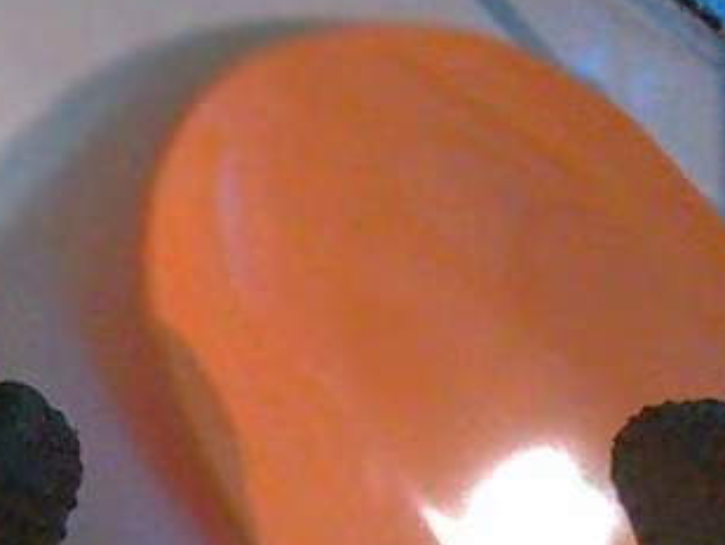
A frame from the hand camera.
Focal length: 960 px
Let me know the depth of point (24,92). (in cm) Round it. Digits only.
17
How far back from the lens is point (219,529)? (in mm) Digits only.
128
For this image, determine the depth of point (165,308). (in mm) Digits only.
146
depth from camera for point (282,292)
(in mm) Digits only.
166
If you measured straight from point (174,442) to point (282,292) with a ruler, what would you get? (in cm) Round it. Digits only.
4
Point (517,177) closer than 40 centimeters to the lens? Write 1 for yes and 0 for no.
1
